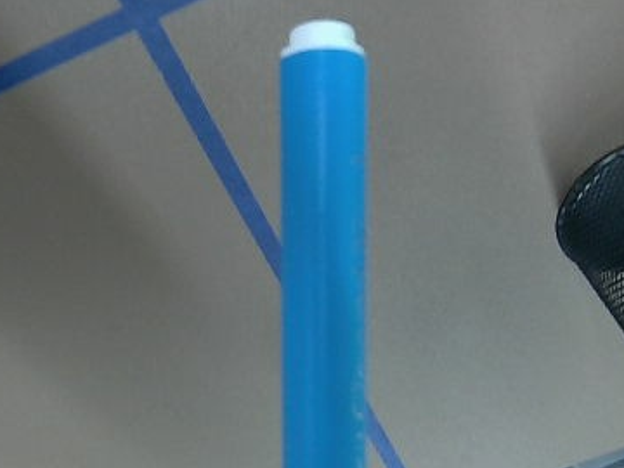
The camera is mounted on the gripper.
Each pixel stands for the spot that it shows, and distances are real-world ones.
The vector from point (482, 285) to point (101, 427) has a length of 9.0 in.
From where the picture was taken, point (342, 305) is about 4.6 in away.
The distance from the camera to point (101, 427) is 17.7 in.
The camera is separated from point (449, 58) by 13.6 in.
The distance from the camera to point (482, 285) comes out to 17.1 in.
Point (309, 295) sits 4.6 in from the camera.
The depth of point (564, 247) is 16.5 in.
Going straight from point (564, 247) to point (342, 305) covers 12.9 in.
